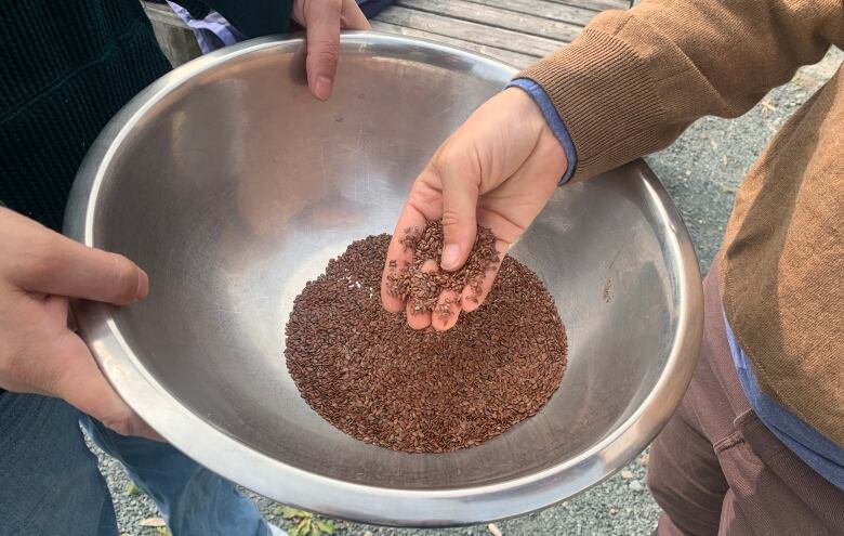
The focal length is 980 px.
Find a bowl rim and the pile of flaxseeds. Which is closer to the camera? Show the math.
Bowl rim: pixel (328, 486), depth ≈ 54.7 cm
Pile of flaxseeds: pixel (425, 362), depth ≈ 71.3 cm
Comparison: 54.7 < 71.3
Closer to the camera: bowl rim
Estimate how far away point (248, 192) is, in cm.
76.1
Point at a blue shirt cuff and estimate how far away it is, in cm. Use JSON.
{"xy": [551, 121], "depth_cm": 66.8}
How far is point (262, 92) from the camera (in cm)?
75.2
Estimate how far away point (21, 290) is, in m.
0.535
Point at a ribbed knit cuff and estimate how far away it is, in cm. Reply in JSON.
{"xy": [601, 100], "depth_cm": 64.8}
